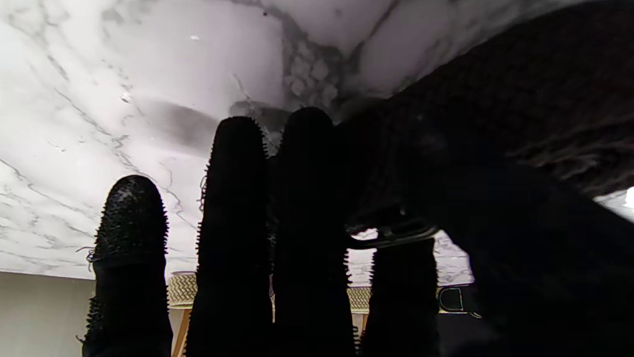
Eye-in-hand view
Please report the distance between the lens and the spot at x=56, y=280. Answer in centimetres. The camera is 45.9 centimetres from the spot at x=56, y=280.
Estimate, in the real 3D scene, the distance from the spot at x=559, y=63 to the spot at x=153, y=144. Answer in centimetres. Straight line: 13.8 centimetres.
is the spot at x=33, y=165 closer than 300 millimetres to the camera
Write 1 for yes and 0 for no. 1
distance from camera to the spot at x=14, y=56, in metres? The depth is 0.093 metres.
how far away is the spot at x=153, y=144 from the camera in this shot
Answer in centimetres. 13.7 centimetres from the camera.
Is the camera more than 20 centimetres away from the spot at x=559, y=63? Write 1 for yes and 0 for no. 0
